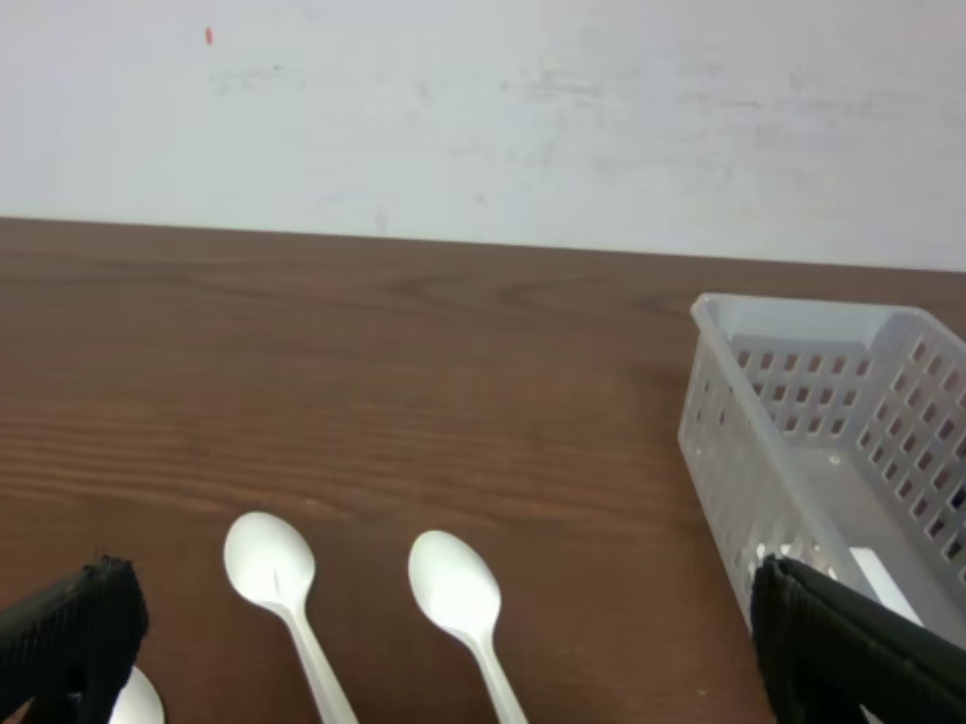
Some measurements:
I'd like the distance from the camera to the spoon located at (266, 550).
Maybe 29.7 cm.
I need to line up with the spoon located at (266, 550). How far sideways?
It comes to 7.8 cm left.
distance from fingertips to the white basket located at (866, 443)?
I'd put it at 37.8 cm.
